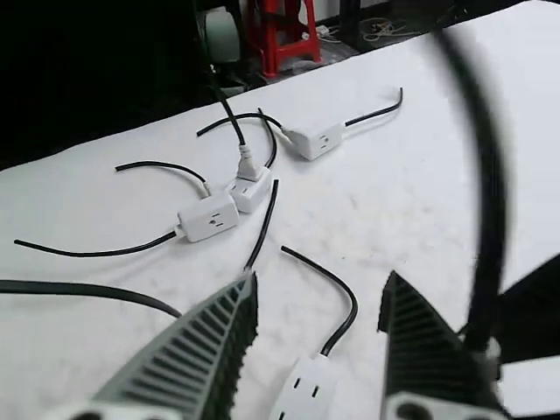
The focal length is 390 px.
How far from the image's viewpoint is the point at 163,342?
0.307 feet

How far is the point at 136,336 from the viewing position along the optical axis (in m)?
0.292

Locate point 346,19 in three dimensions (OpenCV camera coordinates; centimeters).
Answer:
(33.7, -98.2, 203.8)

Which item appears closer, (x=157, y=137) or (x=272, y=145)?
(x=272, y=145)

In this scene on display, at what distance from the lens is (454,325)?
0.273m

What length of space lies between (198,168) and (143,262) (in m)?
0.127

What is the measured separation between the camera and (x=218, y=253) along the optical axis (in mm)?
340

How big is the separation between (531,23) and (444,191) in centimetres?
42.1

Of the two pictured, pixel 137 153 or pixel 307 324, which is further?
pixel 137 153

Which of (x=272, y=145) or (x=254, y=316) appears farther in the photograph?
(x=272, y=145)

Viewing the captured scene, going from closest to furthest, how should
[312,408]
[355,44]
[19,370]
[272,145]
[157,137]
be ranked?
[312,408]
[19,370]
[272,145]
[157,137]
[355,44]

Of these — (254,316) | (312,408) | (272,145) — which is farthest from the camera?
(272,145)

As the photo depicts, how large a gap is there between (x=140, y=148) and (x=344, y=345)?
1.080 feet

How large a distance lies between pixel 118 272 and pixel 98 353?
7.2 centimetres

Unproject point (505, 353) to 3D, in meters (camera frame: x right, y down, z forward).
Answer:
(0.067, 0.042, 0.117)

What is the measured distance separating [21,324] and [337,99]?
1.322ft

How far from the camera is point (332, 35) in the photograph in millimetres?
2102

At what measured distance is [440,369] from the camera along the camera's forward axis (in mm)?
86

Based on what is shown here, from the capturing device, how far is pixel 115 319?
0.304m

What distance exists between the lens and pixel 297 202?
1.224ft

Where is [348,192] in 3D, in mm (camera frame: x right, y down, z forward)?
(65, -18, 376)

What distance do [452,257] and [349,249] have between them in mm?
80

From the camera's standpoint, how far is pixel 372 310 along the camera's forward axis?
11.33 inches
